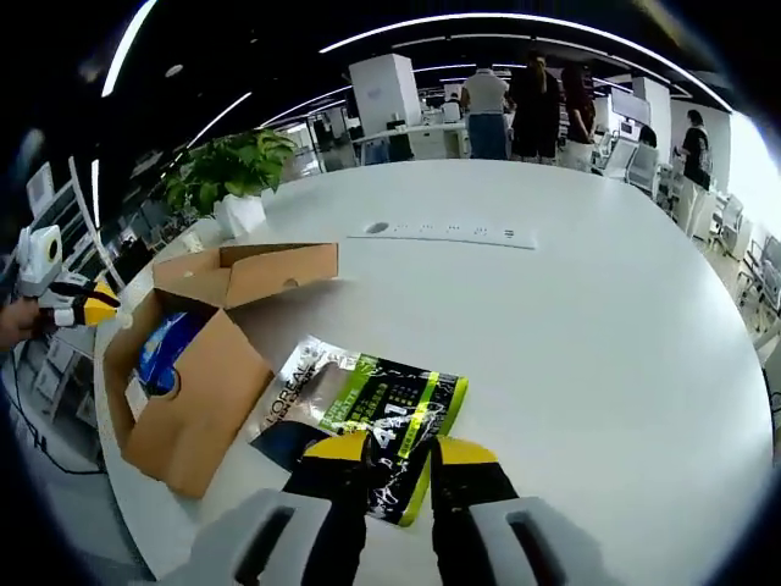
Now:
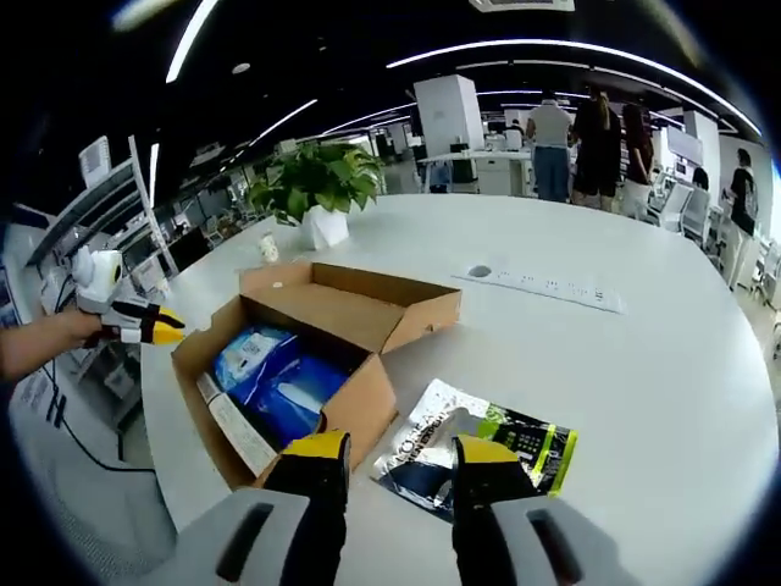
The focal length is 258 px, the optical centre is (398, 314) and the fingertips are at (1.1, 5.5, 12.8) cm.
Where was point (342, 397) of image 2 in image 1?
[192, 355]
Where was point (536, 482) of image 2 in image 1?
[412, 442]
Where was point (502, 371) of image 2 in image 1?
[380, 320]
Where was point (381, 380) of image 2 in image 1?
[235, 337]
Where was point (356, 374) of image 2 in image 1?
[204, 330]
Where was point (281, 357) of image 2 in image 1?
[176, 334]
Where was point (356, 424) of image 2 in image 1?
[222, 385]
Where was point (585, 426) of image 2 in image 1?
[480, 372]
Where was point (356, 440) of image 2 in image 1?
[225, 402]
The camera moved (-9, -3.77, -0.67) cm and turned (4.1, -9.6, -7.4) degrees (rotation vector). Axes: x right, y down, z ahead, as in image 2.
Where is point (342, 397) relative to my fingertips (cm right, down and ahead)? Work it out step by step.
Same point in image 1: (192, 355)
Lens distortion: too large to triangulate
Depth by eye ≈ 17.2 cm
Right of the camera ≈ -3.9 cm
Down from the camera ≈ 5.8 cm
Offset = (right, down, depth) - fingertips = (-3.9, 5.8, 17.2) - (1.1, 5.5, 12.8) = (-5.0, 0.3, 4.4) cm
Would closing now pinch that exact spot? no
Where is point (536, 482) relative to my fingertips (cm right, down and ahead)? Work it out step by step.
Same point in image 1: (412, 442)
Lens distortion: too large to triangulate
Depth by eye ≈ 15.6 cm
Right of the camera ≈ 11.3 cm
Down from the camera ≈ 13.8 cm
Offset = (right, down, depth) - fingertips = (11.3, 13.8, 15.6) - (1.1, 5.5, 12.8) = (10.2, 8.3, 2.8) cm
Would closing now pinch that exact spot? no
